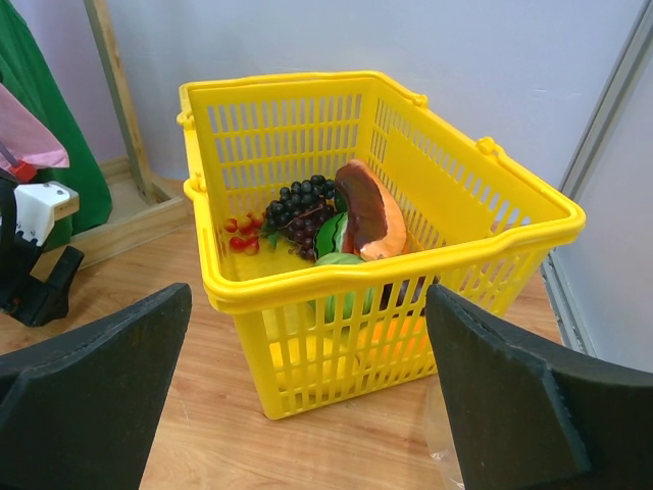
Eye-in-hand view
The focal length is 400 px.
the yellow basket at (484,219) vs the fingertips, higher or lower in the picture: higher
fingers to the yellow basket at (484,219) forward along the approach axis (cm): 22.4
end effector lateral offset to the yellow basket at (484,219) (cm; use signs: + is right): +18.6
